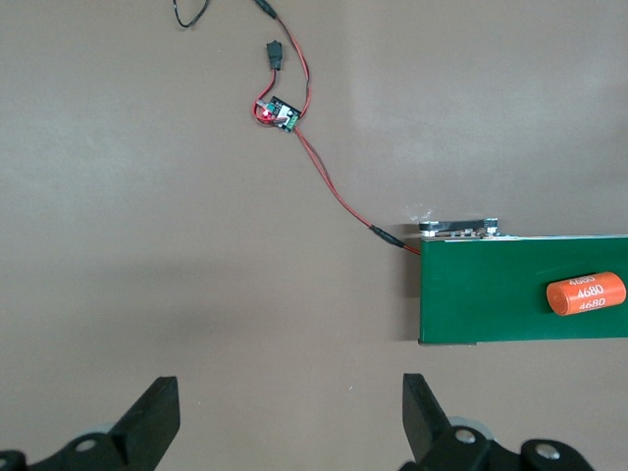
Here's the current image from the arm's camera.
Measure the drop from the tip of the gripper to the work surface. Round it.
The tips are 43 cm up.
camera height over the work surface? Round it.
It's 59 cm up.
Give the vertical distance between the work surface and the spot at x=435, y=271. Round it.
Its height is 7 cm.
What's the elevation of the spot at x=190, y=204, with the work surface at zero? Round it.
It's 0 cm up.
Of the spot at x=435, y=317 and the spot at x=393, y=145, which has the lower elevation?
The spot at x=393, y=145 is lower.
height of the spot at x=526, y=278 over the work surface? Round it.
It's 7 cm up.
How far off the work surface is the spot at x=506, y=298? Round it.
It's 7 cm up.
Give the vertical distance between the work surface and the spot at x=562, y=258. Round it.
It's 7 cm up.
